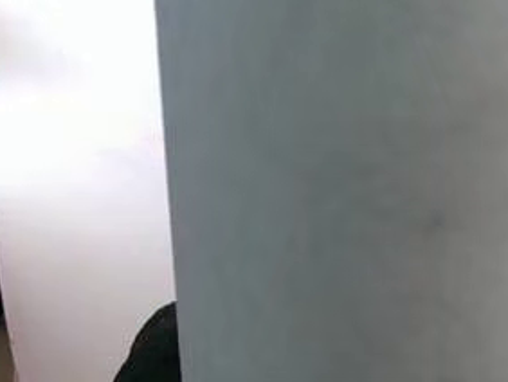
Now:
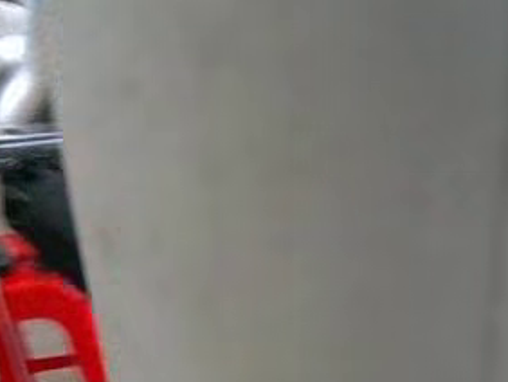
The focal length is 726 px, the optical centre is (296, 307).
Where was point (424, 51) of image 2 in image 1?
out of view
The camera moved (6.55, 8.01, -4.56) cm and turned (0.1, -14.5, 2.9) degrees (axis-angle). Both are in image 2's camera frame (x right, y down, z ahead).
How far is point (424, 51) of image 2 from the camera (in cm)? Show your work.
Same point in image 1: out of view, so can't triangulate
Depth: about 4.4 cm
